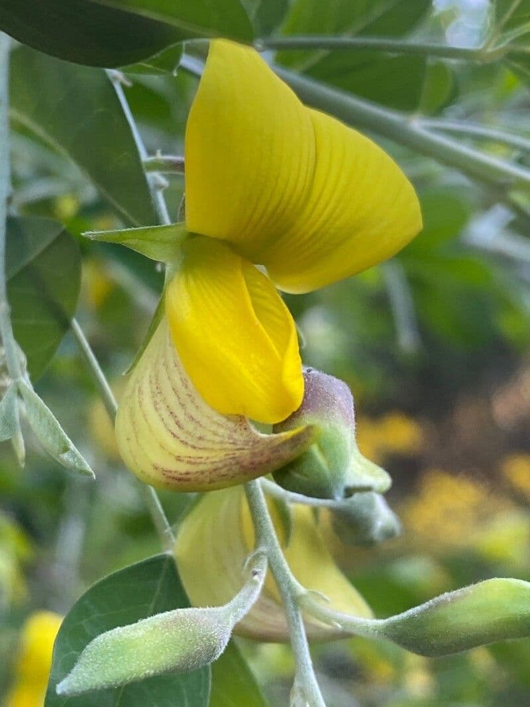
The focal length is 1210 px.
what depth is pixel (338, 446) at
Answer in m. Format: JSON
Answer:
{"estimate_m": 0.098}
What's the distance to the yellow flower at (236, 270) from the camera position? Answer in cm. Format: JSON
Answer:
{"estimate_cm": 10.8}
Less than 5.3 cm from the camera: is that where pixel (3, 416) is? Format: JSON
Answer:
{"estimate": false}
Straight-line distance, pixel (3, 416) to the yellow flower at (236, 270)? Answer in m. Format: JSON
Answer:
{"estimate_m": 0.025}
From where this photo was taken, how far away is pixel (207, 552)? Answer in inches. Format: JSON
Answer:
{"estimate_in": 4.8}
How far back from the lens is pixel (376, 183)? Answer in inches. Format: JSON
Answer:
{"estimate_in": 4.2}
